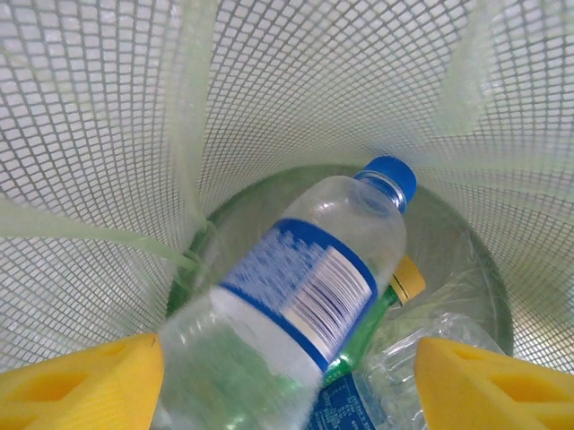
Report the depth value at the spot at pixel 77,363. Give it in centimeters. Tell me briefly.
Estimated at 7.3 cm.
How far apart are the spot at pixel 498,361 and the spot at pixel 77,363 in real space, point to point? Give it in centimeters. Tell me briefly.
~8.9 cm
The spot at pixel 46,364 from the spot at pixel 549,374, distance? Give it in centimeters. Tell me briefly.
Best guess: 10.3 cm.
